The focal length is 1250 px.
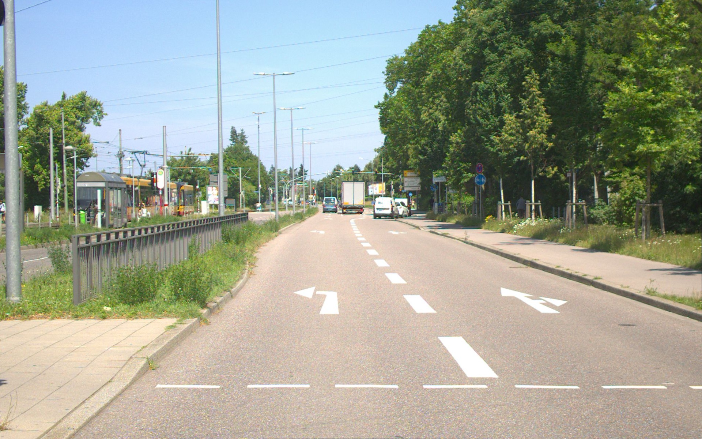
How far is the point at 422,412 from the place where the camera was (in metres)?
8.88

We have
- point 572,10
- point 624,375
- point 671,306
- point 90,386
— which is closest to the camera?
point 90,386

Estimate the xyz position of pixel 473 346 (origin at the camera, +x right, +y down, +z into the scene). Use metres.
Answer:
(1.27, 1.33, 12.76)

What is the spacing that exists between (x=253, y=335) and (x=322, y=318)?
215cm

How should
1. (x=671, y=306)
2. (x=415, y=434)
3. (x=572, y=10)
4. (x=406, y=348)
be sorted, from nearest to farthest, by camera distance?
(x=415, y=434) → (x=406, y=348) → (x=671, y=306) → (x=572, y=10)

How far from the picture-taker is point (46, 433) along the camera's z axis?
7.85 metres

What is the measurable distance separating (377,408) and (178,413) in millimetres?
1424

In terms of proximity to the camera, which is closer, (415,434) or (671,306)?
(415,434)

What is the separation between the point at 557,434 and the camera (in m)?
8.04

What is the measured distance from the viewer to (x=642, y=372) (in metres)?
10.9

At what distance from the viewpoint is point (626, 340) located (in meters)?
13.4

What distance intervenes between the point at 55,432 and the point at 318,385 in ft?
9.09

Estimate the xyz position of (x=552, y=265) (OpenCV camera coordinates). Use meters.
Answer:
(4.43, 1.08, 27.26)

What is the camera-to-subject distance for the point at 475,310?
56.2 ft

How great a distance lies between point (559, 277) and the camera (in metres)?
24.7

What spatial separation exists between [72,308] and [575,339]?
597 centimetres

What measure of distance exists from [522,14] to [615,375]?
167ft

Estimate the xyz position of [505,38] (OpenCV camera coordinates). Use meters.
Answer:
(7.51, -8.37, 59.79)

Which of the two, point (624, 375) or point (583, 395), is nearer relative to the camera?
point (583, 395)

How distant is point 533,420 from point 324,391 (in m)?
1.92

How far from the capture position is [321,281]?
22823mm

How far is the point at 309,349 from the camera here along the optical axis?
41.0ft
